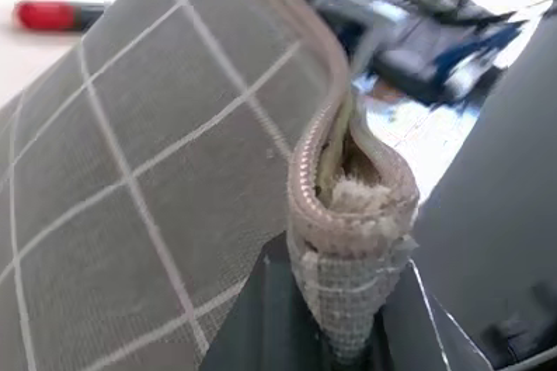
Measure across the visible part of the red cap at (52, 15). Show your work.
Actual size ≈ 4.0 cm
Endpoints: (14, 15), (73, 15)
Apparent size = 73 - 14 = 59 px
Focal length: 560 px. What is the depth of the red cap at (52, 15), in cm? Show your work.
Distance = focal length · actual size / apparent size = 560 · 4.0 / 59 = 38.0 cm
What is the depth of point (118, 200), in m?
0.159
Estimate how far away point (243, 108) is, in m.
0.144
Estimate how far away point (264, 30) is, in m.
0.151
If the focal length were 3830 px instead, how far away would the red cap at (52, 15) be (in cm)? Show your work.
Distance = focal length · actual size / apparent size = 3830 · 4.0 / 59 = 259.7 cm
